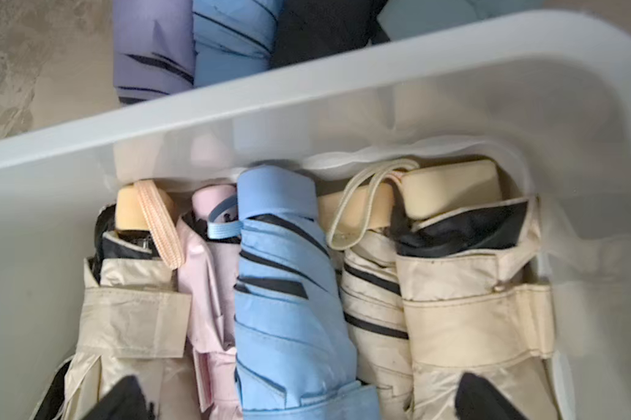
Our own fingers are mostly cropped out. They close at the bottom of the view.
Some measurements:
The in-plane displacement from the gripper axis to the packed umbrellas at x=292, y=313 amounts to 5 mm to the left and 51 mm down.
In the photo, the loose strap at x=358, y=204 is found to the right of the gripper.
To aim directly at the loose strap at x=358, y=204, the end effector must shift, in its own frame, down.
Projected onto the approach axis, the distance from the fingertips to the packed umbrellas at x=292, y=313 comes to 79 mm.
